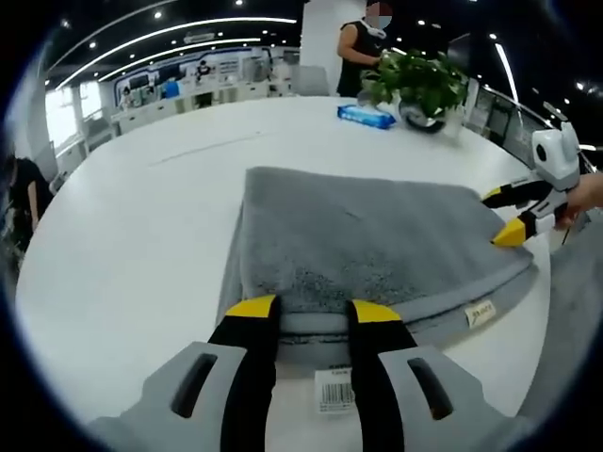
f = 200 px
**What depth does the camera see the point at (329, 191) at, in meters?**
Close to 0.187m.

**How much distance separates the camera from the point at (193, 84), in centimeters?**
About 204.6cm from the camera.

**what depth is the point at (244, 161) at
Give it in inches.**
It's 11.0in away.

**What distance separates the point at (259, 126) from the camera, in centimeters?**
I'd say 43.1cm.

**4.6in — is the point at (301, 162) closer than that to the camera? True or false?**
false

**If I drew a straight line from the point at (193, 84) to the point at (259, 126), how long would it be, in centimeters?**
approx 284.0cm

